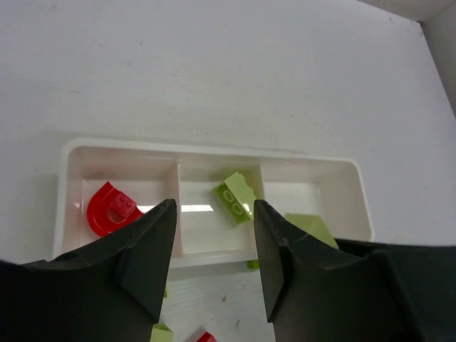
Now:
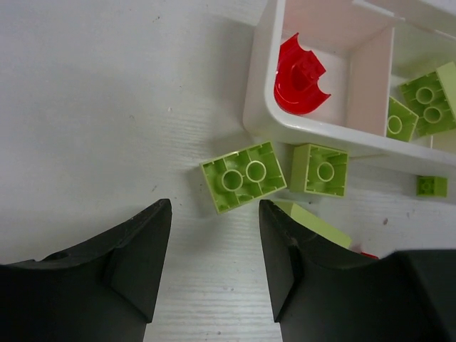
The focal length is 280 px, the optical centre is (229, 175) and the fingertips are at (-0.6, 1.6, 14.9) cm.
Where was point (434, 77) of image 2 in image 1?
[226, 185]
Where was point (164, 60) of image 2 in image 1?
out of view
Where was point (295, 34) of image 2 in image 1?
[106, 182]
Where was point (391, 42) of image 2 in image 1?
[178, 173]
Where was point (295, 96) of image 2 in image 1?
[115, 226]
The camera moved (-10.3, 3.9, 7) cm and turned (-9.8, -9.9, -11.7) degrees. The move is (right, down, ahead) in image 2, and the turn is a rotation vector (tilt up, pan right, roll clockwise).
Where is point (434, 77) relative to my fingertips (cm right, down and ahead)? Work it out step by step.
Match in image 1: (226, 185)
Lens distortion: small
Without the rotation = (226, 185) rotated by (9.8, 9.9, 11.7) degrees = (278, 141)
Shift in x = 278 - 434 = -156 px
Pixels from centre = 278 - 229 = 49 px
Depth = (focal length × move right - pixels from centre × move ahead) / shift = (280 × (-10.3) - 49 × 7) / (-156) = (-2884 - 343) / (-156) = -3227 / (-156) = 20.7 cm
Right of the camera ≈ 15.4 cm
Down from the camera ≈ -7.3 cm
From the fingertips = (right, down, depth) - fingertips = (15.4, -7.3, 20.7) - (-0.6, 1.6, 14.9) = (16.0, -8.9, 5.8) cm
Is that point where the fingertips would close? no
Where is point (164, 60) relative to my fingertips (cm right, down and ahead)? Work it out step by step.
Match in image 1: out of view, so can't triangulate
Depth ≈ 17.9 cm
Right of the camera = (x - centre x) × depth / focal length = (164 - 229) × 17.9 / 280 = -4.2 cm
Down from the camera = (y - centre y) × depth / focal length = (60 - 175) × 17.9 / 280 = -7.4 cm
From the fingertips = (right, down, depth) - fingertips = (-4.2, -7.4, 17.9) - (-0.6, 1.6, 14.9) = (-3.6, -9.0, 3.0) cm
Is that point where the fingertips would close? no
